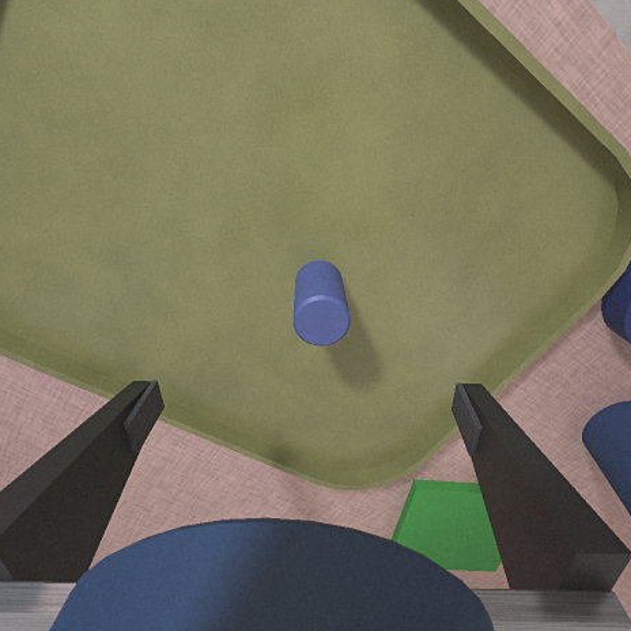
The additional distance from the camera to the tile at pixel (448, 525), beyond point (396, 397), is 2.3 inches.
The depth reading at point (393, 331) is 8.9 inches.
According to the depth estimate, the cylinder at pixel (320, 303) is 6.4 inches from the camera.
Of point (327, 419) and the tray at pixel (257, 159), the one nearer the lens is the tray at pixel (257, 159).
